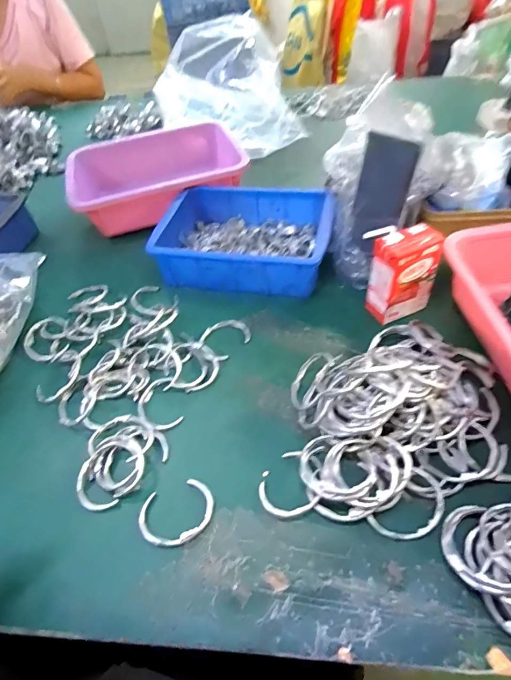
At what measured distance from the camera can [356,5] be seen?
6.966 ft

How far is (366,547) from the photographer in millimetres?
339

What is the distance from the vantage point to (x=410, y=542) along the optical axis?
0.340 m

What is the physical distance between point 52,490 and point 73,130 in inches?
38.29

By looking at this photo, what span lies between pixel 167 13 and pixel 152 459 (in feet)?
9.064

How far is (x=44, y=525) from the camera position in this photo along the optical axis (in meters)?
0.377

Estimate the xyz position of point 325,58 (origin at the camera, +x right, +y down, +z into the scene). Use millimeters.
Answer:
(416, -1679, 2341)

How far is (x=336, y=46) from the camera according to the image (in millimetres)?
2292

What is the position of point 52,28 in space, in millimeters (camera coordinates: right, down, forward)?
(-571, -876, 1104)

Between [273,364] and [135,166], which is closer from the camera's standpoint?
[273,364]

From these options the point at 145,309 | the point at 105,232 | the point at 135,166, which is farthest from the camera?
the point at 135,166

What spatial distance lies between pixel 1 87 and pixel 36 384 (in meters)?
0.988

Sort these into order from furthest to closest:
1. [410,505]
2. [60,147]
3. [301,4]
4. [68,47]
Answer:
1. [301,4]
2. [68,47]
3. [60,147]
4. [410,505]

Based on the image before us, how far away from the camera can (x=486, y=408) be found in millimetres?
395

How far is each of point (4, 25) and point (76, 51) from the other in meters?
0.185

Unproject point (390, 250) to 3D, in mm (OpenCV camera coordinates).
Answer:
(150, -99, 435)

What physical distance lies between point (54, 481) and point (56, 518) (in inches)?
1.45

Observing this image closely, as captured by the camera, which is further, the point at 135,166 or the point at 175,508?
the point at 135,166

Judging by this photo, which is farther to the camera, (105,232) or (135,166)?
(135,166)

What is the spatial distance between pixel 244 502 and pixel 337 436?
11.0 cm

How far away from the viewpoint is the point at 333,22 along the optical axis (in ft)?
7.264

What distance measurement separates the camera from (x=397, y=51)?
2.176m

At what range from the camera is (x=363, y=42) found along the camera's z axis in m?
2.059
